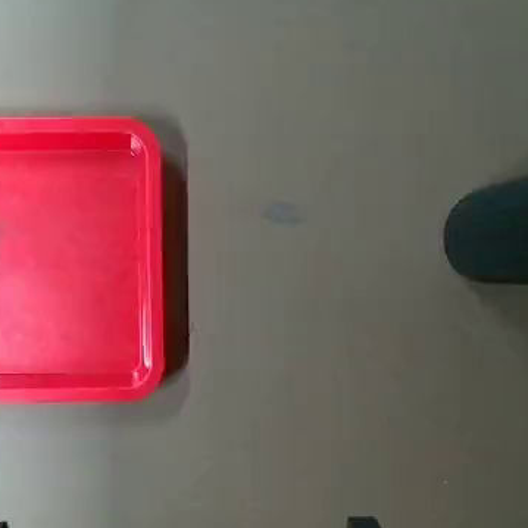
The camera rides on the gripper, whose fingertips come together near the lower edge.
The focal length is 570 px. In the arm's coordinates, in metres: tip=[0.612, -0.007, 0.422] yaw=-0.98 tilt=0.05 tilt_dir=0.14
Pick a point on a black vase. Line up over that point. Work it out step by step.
Black vase: pixel (518, 230)
Spot straight below the gripper: (199, 349)
Gap right in the picture ≈ 0.247 m
Gap up in the picture ≈ 0.106 m
Picture right, in the arm's axes = (cos(yaw), sin(yaw)) = (cos(-0.98), sin(-0.98)) = (0.557, -0.830)
Picture up, in the arm's axes = (-sin(yaw), cos(yaw)) = (0.830, 0.557)
Move = gap right × picture right + gap up × picture up = 0.247 × (0.557, -0.830) + 0.106 × (0.830, 0.557) = (0.226, -0.146) m
Target = tip + move = (0.612, -0.007) + (0.226, -0.146) = (0.838, -0.153) m
Distance to move = √(0.226² + (-0.146)²) = 0.269 m
Already lined up (within 0.02 m)? 0.269 ≥ 0.02, so no
